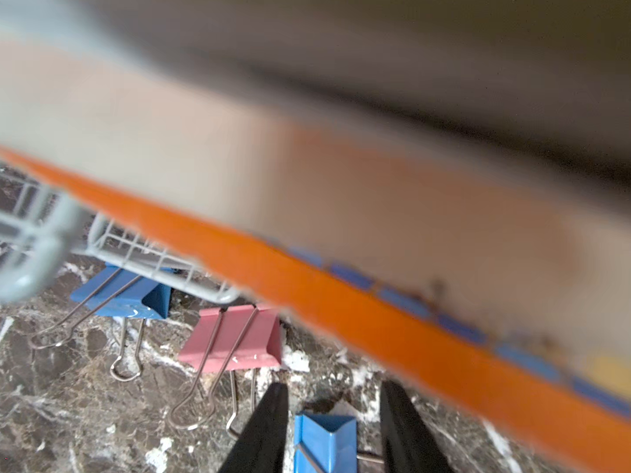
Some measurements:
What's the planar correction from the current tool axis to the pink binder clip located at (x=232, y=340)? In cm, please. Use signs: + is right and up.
[-5.5, -3.7]

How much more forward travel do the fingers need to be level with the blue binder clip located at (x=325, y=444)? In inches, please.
1.1

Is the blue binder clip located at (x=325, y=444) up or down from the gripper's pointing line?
down

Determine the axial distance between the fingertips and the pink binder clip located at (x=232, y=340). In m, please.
0.055

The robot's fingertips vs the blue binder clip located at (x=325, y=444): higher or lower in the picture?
higher

